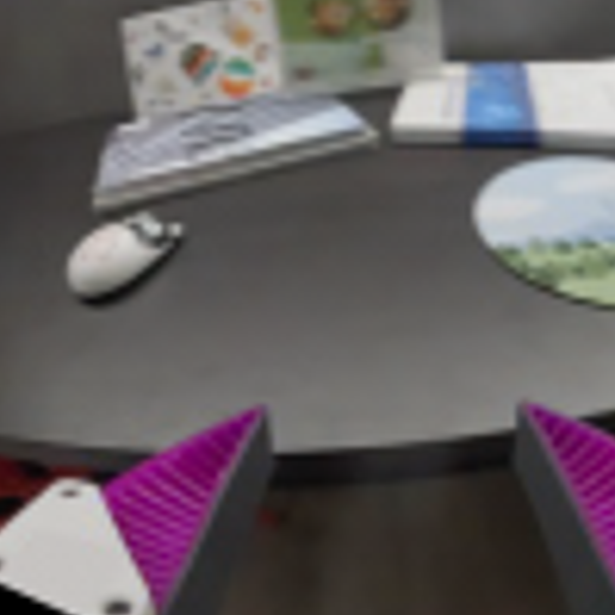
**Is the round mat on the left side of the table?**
No, it's on the right.

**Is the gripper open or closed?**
The gripper is open.

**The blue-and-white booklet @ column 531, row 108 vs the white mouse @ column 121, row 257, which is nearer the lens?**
The white mouse.

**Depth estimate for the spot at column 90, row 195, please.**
About 565 mm.

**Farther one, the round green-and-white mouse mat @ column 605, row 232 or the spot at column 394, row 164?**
The spot at column 394, row 164.

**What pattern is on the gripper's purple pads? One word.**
Ridged

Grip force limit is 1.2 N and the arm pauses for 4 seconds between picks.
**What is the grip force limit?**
The grip force limit is 1.2 N.

